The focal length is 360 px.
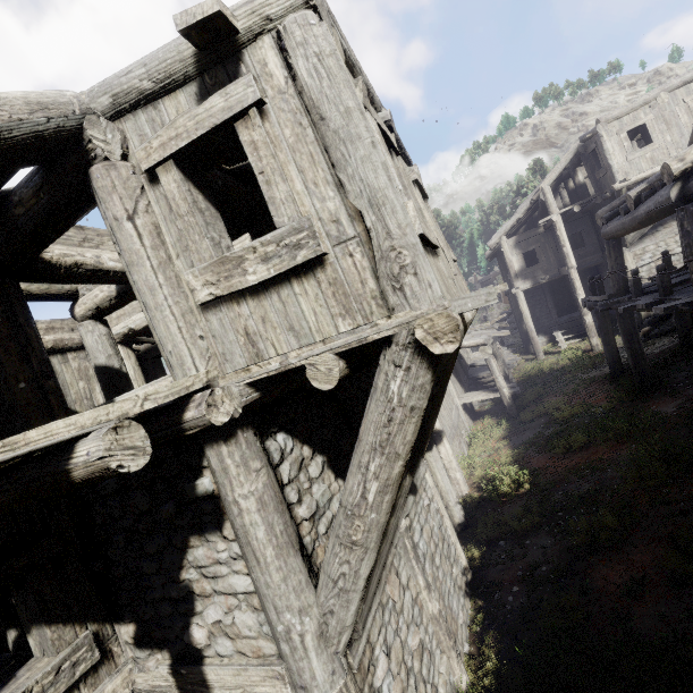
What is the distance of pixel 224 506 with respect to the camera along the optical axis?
3.46 meters

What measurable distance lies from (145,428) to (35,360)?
234 cm

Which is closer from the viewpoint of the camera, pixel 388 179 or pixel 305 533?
pixel 388 179

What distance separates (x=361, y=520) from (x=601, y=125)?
20.5 m

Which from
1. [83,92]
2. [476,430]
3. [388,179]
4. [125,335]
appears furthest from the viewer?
[476,430]

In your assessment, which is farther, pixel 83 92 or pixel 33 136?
pixel 83 92

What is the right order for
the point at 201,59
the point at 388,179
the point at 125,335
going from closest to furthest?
1. the point at 388,179
2. the point at 201,59
3. the point at 125,335

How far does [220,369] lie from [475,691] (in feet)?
21.5

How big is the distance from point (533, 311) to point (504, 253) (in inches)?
183

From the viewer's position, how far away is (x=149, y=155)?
327cm

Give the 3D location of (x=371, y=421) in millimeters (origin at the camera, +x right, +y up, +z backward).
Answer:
(199, -606, -2922)

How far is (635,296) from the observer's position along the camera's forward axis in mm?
10019

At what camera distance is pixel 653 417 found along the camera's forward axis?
10015 millimetres

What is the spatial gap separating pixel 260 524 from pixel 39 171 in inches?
158

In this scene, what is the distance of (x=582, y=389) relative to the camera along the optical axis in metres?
14.9

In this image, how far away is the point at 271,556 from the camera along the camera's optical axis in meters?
3.29

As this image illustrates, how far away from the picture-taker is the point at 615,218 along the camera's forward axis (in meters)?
10.7

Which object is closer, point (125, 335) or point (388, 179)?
point (388, 179)

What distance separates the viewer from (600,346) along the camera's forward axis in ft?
62.2

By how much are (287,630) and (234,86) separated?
468cm

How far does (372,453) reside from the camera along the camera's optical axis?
2.92 metres

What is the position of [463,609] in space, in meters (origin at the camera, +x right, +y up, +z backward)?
(2.26, -5.10, -6.98)

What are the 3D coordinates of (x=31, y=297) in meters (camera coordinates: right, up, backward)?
(-5.72, 0.88, -6.53)
